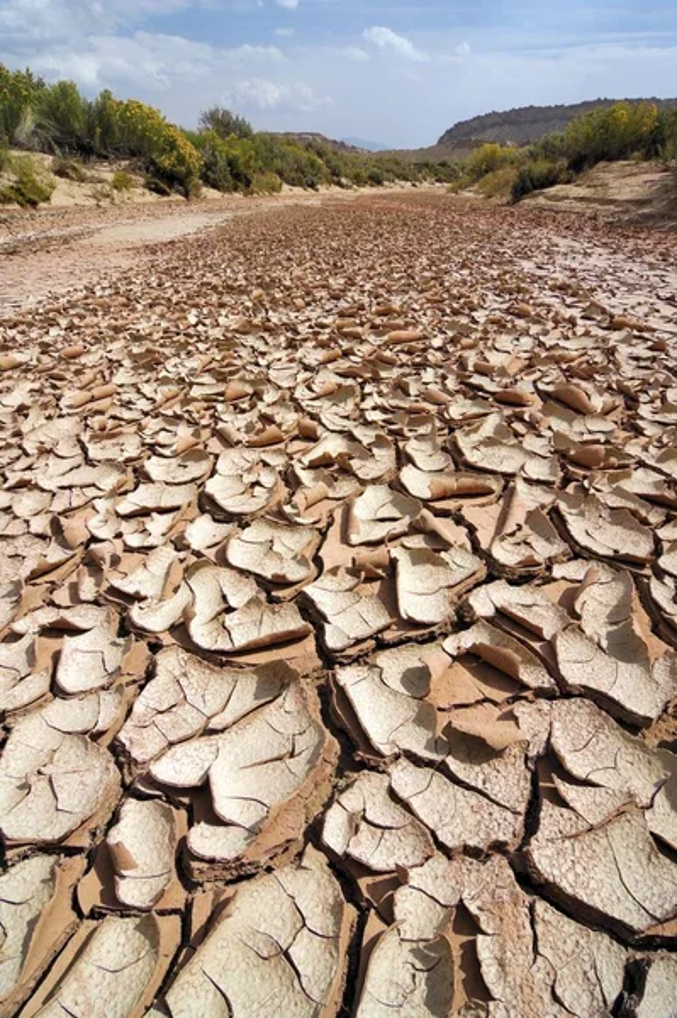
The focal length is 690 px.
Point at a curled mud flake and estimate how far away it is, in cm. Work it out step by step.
Pixel: (255, 774)
Endpoints: (189, 833), (319, 721)
Size in the image = sqrt((319 - 189)**2 + (833 - 721)**2) = 172 px
Real size ~ 17.0 cm
Depth = focal length * real size / size in the image = 690 * 17.0 / 172 = 68.2 cm
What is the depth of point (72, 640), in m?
0.76
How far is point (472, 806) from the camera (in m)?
0.66
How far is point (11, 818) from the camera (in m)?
0.67
